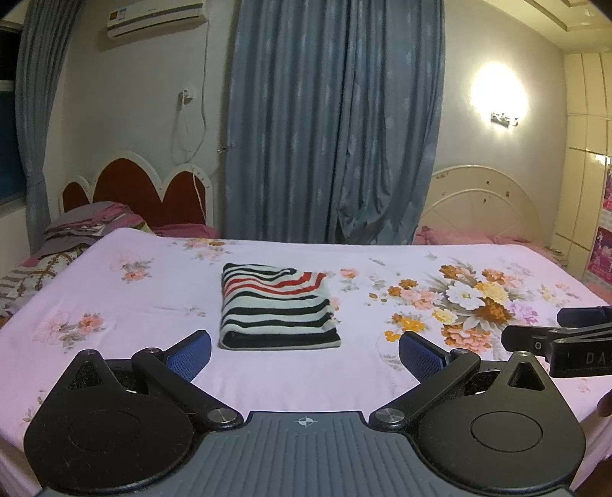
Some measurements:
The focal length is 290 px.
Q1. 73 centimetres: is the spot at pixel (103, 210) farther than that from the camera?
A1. Yes

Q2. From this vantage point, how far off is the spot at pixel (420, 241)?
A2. Approx. 197 centimetres

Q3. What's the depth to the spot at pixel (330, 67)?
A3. Approx. 157 centimetres

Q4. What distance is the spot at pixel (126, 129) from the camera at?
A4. Approx. 167 centimetres

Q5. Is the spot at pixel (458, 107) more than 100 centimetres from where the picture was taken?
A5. Yes

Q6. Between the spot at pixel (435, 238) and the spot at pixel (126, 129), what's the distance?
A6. Approx. 251 centimetres

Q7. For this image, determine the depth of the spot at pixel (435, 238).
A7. Approx. 201 centimetres

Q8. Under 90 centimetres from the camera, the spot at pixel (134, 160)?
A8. No

